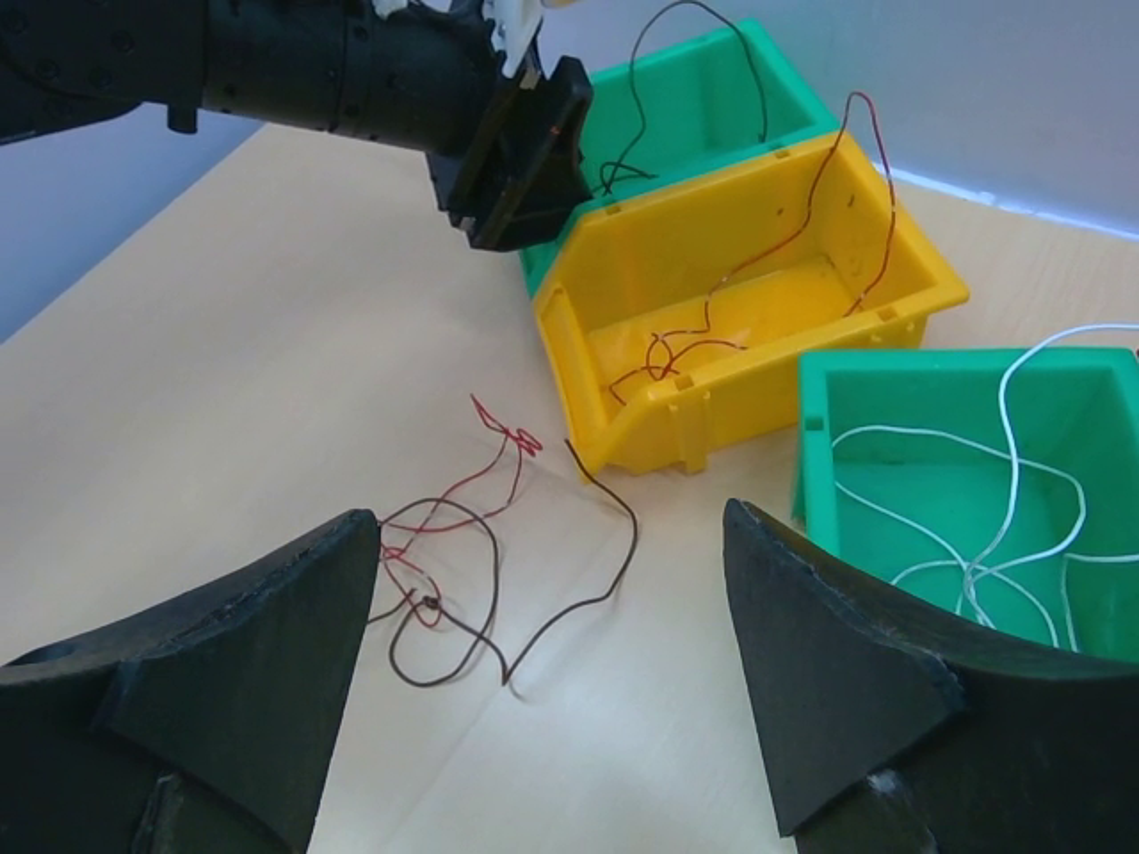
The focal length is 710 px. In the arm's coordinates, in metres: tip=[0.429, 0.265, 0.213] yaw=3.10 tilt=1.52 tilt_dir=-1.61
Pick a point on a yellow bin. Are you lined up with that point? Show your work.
Yellow bin: pixel (634, 274)
Going straight down, the gripper lands at: (652, 735)
Gap right in the image ≈ 0.014 m, after correcting for the viewing angle (in raw pixels, the point is left of the landing spot)
Gap up in the image ≈ 0.225 m
Image right, in the arm's axes = (cos(yaw), sin(yaw)) = (cos(3.10), sin(3.10)) = (-0.999, 0.042)
Image up, in the arm's axes = (-sin(yaw), cos(yaw)) = (-0.042, -0.999)
Move = gap right × image right + gap up × image up = 0.014 × (-0.999, 0.042) + 0.225 × (-0.042, -0.999) = (-0.023, -0.224) m
Target = tip + move = (0.429, 0.265) + (-0.023, -0.224) = (0.406, 0.041) m
Length of the move = √((-0.023)² + (-0.224)²) = 0.225 m
Lined up (within 0.02 m)? 0.225 ≥ 0.02, so no
